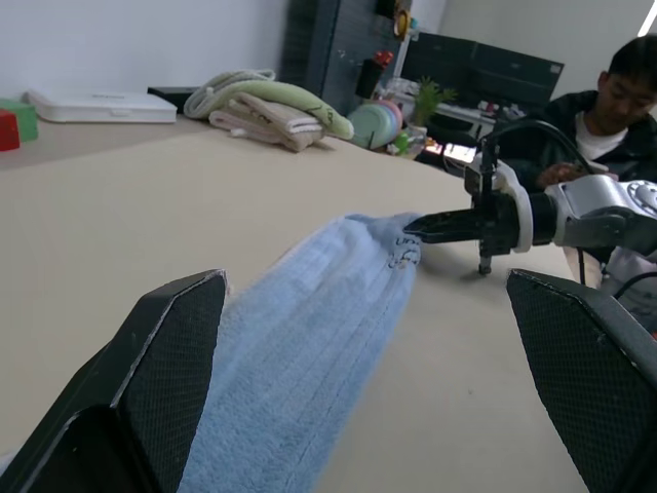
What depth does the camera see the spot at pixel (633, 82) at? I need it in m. About 1.069m from the camera.
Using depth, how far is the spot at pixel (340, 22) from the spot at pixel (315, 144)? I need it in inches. About 22.6in.
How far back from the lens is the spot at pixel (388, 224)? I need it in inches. Estimated at 17.2in.
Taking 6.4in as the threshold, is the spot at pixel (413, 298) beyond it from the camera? Yep
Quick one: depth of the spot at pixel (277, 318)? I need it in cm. 25.7cm or so.
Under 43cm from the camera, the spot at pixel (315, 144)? Nope
